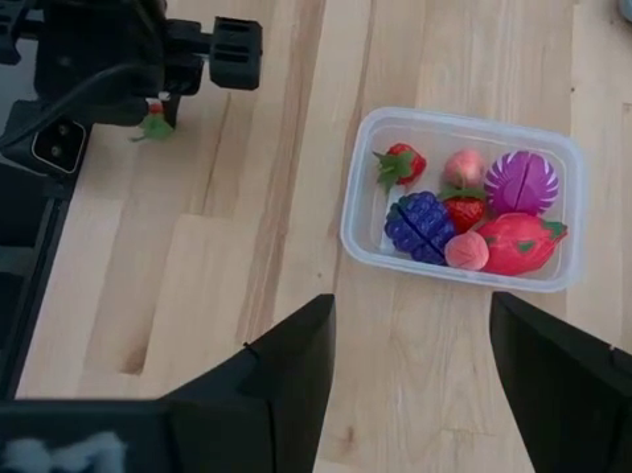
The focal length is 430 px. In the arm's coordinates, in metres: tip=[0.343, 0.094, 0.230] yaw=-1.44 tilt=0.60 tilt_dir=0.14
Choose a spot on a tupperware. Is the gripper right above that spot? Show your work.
Tupperware: pixel (464, 196)
Going straight down, the gripper lands at: (387, 333)
Offset right in the picture ~ 0.061 m
Offset up in the picture ~ 0.103 m
Picture right, in the arm's axes = (cos(yaw), sin(yaw)) = (cos(-1.44), sin(-1.44)) = (0.130, -0.991)
Picture up, in the arm's axes = (-sin(yaw), cos(yaw)) = (0.991, 0.130)
Move = offset right * picture right + offset up * picture up = 0.061 * (0.130, -0.991) + 0.103 * (0.991, 0.130) = (0.110, -0.047) m
Goal = tip + move = (0.343, 0.094) + (0.110, -0.047) = (0.453, 0.047) m
Distance to move = sqrt(0.110**2 + (-0.047)**2) = 0.120 m
Lined up (within 0.02 m)? 0.120 >= 0.02, so no
